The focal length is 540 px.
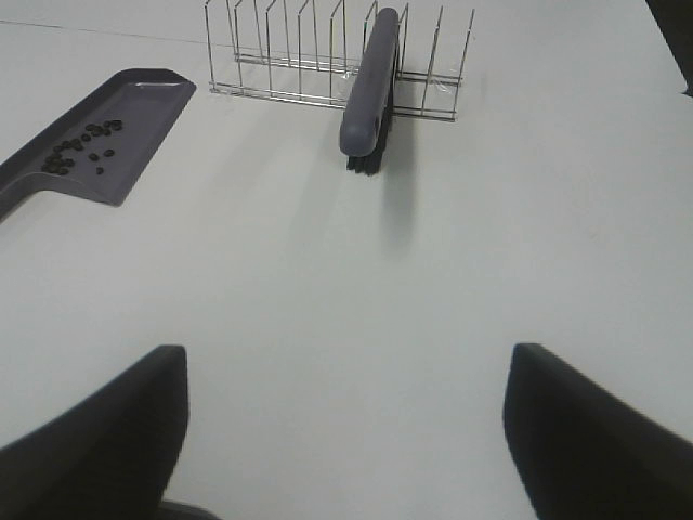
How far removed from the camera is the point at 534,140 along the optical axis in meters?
0.61

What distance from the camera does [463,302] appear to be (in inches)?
17.58

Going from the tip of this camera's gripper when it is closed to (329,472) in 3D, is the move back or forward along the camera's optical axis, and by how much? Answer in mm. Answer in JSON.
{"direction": "forward", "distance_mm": 231}

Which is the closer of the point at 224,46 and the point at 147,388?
the point at 147,388

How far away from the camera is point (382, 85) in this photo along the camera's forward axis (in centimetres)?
47.4

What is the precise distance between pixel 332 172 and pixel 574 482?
1.587 ft

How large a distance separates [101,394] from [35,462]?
2.1 cm

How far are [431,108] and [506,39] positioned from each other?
0.714ft

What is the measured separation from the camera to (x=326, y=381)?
0.39 meters

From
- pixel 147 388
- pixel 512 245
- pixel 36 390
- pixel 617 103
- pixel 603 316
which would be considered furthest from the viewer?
pixel 617 103

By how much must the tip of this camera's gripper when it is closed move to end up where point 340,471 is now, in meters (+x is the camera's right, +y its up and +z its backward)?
(-0.005, -0.118, -0.232)

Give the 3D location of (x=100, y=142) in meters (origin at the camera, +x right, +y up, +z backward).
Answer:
(-0.264, 0.105, -0.583)

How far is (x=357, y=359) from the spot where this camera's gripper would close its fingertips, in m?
0.29

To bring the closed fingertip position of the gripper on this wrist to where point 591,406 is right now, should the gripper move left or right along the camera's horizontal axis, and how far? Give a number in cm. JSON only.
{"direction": "right", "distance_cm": 4.0}

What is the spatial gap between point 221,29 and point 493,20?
398 mm

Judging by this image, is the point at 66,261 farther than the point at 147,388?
Yes

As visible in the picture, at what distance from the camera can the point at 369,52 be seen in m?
0.51

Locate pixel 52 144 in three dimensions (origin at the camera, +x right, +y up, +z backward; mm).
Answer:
(-311, 102, -577)

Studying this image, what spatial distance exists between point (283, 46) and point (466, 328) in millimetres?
491

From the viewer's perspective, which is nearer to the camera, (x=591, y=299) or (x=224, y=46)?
(x=591, y=299)

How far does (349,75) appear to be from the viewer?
69.7cm

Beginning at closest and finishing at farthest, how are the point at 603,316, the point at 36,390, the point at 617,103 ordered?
1. the point at 36,390
2. the point at 603,316
3. the point at 617,103

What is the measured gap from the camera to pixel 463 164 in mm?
575

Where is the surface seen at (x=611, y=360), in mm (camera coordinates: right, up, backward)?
(200, -90, -413)

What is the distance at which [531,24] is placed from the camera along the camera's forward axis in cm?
80.4

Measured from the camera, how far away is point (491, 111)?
0.65 m

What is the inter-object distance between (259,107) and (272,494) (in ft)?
1.44
